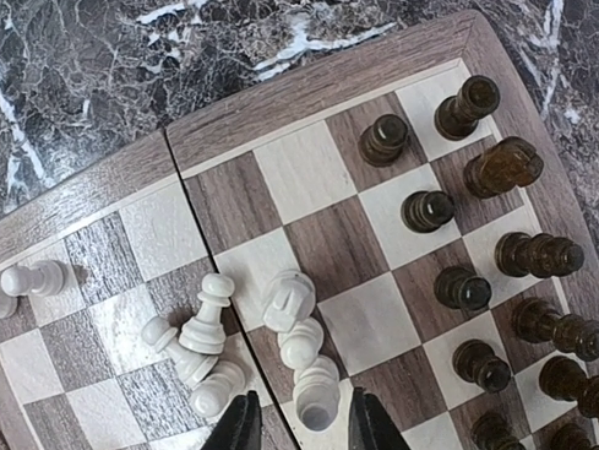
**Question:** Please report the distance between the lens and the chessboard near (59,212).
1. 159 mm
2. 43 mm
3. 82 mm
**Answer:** 1

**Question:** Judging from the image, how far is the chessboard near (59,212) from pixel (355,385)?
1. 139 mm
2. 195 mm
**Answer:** 1

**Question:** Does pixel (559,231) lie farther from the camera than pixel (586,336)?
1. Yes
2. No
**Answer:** 1

